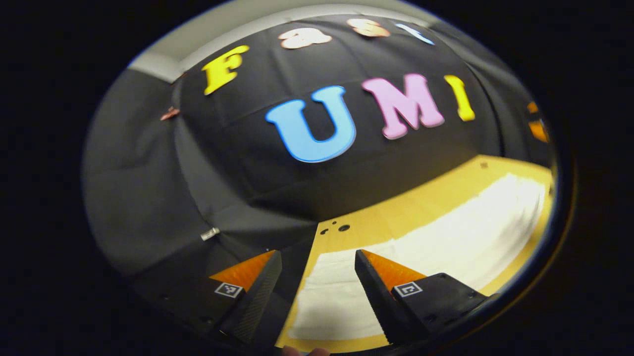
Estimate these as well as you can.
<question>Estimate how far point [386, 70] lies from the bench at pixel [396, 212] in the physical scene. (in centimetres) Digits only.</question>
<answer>76.4</answer>
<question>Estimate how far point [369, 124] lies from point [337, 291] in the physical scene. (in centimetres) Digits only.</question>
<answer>69.1</answer>
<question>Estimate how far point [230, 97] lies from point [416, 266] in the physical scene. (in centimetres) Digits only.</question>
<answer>107.4</answer>
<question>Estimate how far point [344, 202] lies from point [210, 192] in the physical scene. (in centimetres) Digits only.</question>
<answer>69.1</answer>
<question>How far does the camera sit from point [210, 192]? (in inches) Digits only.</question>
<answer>27.2</answer>
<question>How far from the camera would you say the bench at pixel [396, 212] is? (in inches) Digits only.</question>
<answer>24.6</answer>
